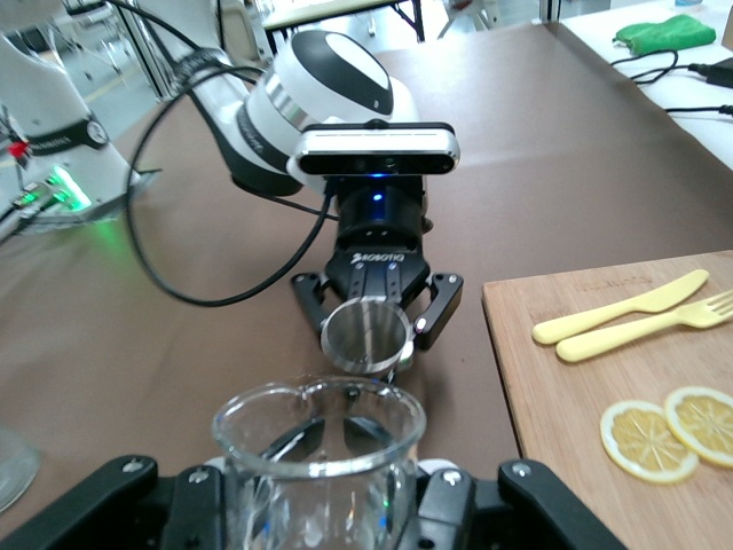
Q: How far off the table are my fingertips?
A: About 18.5 cm
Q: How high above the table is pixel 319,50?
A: About 25.1 cm
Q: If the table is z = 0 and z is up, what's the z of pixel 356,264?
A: About 13.1 cm
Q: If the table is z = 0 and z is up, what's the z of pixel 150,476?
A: About 24.1 cm
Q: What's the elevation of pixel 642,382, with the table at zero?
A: About 1.9 cm
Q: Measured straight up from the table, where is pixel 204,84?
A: About 22.8 cm
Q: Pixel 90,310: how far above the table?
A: About 0.0 cm
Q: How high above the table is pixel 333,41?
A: About 25.2 cm
